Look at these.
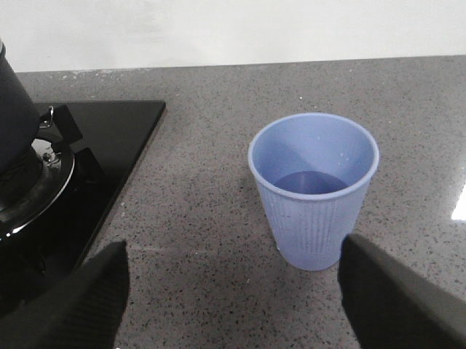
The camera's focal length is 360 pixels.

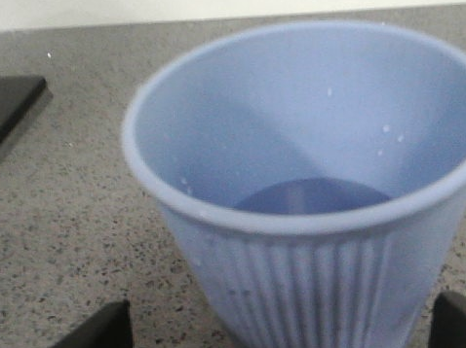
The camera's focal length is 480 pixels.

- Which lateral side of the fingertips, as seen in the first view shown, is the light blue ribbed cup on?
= right
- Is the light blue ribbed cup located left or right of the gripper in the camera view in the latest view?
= right
